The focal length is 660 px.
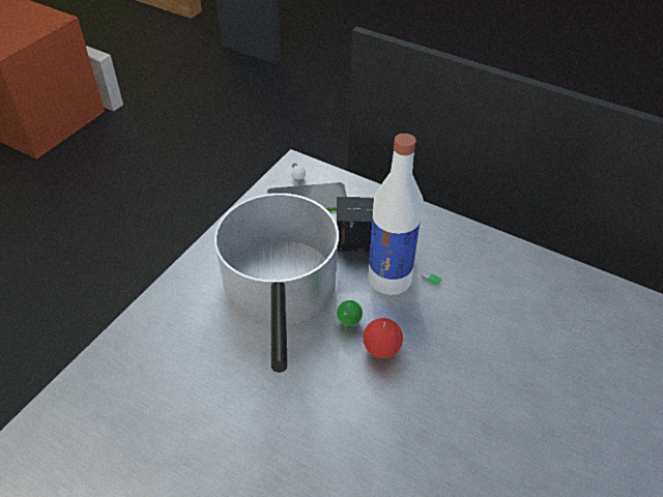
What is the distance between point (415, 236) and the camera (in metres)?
1.056

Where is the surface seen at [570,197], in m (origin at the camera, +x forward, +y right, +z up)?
(1.450, 0.522, 0.112)

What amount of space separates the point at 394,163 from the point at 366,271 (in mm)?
266

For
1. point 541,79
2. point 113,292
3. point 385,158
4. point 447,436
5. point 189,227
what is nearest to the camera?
point 447,436

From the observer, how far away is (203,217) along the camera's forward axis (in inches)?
83.80

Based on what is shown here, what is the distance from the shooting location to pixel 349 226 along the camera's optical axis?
1.158 metres

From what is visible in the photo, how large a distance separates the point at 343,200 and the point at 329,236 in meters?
0.087

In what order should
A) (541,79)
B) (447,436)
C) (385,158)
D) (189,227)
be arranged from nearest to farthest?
(447,436)
(385,158)
(189,227)
(541,79)

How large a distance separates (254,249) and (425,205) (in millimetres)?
345

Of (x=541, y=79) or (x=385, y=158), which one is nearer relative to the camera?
(x=385, y=158)

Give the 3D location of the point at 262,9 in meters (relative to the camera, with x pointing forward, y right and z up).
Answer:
(2.607, -0.271, 0.939)

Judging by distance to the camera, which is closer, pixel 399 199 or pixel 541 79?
pixel 399 199

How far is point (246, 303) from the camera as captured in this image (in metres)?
1.066

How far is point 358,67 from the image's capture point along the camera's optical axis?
1527 mm

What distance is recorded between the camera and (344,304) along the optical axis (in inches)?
42.07

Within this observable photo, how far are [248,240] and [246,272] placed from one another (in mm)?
61

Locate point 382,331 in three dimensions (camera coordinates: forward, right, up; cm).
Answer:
(101.2, 7.8, -12.7)

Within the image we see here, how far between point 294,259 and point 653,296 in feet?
2.044

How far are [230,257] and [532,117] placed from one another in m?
0.693

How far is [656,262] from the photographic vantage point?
1.441 m

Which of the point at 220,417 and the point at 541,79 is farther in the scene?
the point at 541,79

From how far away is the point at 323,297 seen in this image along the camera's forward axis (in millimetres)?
1093

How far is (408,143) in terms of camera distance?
938mm
